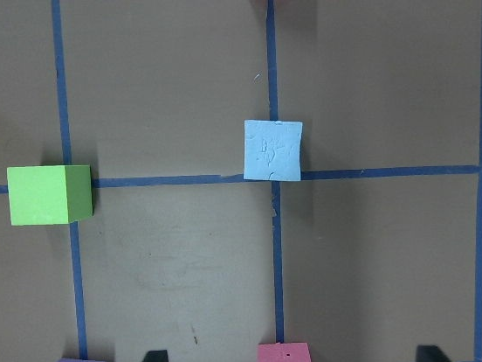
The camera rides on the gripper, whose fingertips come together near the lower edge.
How far the fingers are from the block near (271, 142)?

27.8 cm.

